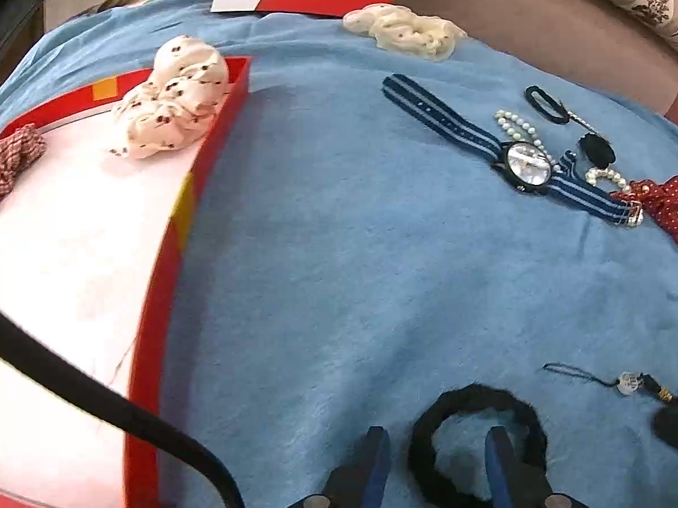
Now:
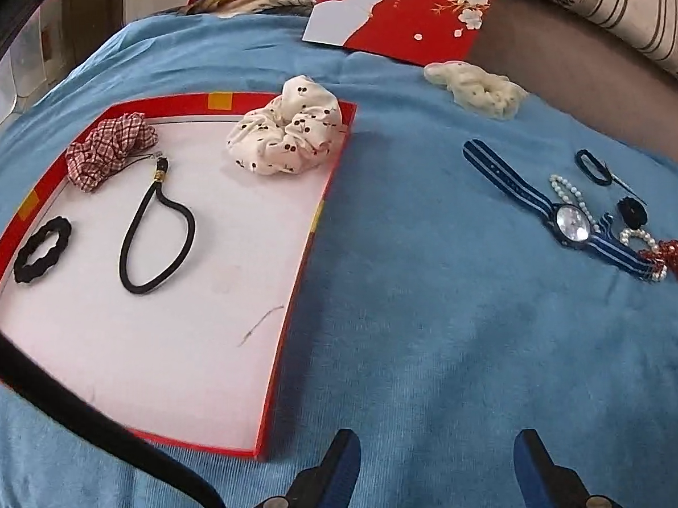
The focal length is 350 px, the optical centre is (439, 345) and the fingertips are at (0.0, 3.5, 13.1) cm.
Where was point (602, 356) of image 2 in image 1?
[581, 323]
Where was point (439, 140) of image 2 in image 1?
[356, 84]
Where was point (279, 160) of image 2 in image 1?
[154, 138]
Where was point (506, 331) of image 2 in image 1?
[455, 303]
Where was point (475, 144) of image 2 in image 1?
[397, 80]
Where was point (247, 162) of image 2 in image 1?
[119, 148]
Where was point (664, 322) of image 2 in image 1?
[649, 274]
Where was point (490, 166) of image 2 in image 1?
[418, 104]
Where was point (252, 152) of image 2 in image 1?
[123, 135]
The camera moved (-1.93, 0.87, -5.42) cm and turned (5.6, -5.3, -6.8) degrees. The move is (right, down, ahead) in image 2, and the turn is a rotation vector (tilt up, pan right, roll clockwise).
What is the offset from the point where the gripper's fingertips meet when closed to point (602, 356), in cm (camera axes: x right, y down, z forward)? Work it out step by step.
In image 1: (581, 323)
Lens distortion: small
With the camera's turn undone = (581, 323) rotated by (-5.6, 5.3, 6.8) degrees = (620, 377)
Parallax in y = 377 - 356 = 21 px
Pixels from centre = 377 - 345 = 32 px
Depth = (focal length * move down - pixels from centre * move ahead) / parallax = (350 * 0.87 - 32 * (-5.42)) / 21 = (304.5 - (-173.44)) / 21 = 477.94 / 21 = 22.8 cm
Right of the camera ≈ 11.6 cm
Down from the camera ≈ 0.7 cm
Offset = (right, down, depth) - fingertips = (11.6, 0.7, 22.8) - (0.0, 3.5, 13.1) = (11.6, -2.8, 9.7) cm
Between the fingers? no
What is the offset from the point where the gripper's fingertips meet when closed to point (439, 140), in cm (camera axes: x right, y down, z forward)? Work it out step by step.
In image 1: (356, 84)
Lens distortion: too large to triangulate
Estimated depth ≈ 27.5 cm
Right of the camera ≈ 0.0 cm
Down from the camera ≈ -18.5 cm
Offset = (right, down, depth) - fingertips = (0.0, -18.5, 27.5) - (0.0, 3.5, 13.1) = (0.0, -22.0, 14.4) cm
Between the fingers? no
